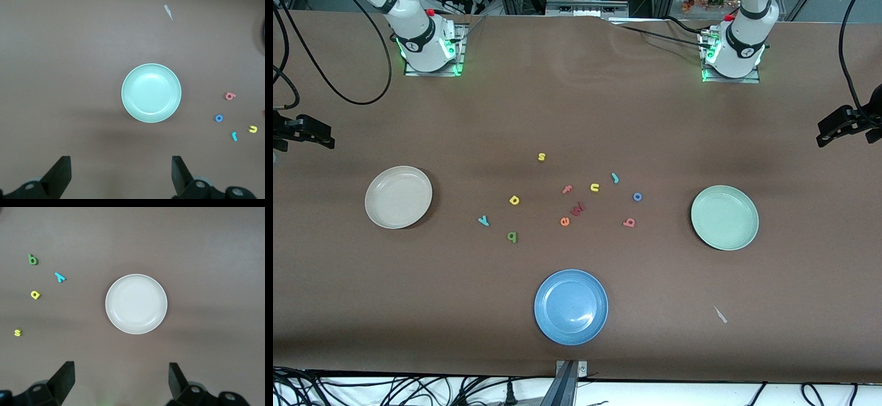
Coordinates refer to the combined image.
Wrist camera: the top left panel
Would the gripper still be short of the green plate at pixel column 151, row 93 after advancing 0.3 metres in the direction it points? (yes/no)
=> Yes
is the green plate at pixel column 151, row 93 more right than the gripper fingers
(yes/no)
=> Yes
